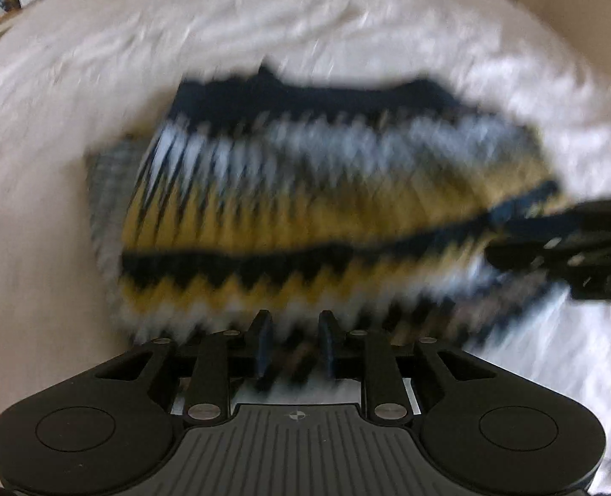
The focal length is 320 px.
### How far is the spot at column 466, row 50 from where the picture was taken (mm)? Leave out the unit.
381

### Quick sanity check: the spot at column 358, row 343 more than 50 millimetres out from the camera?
Yes

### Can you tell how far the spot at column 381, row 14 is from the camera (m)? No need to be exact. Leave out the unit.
0.40

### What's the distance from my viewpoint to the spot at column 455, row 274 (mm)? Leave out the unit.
181

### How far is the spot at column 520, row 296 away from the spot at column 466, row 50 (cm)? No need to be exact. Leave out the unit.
42

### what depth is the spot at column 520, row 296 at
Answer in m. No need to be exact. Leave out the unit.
0.18

